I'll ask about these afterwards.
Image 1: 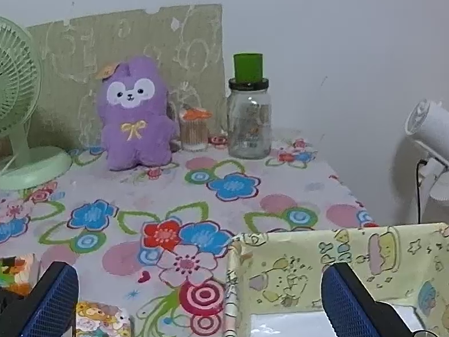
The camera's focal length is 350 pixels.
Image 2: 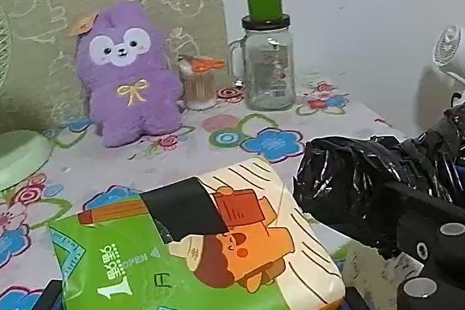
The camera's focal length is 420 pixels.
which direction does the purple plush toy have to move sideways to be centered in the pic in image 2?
right
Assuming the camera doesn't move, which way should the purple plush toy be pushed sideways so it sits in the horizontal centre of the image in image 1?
right
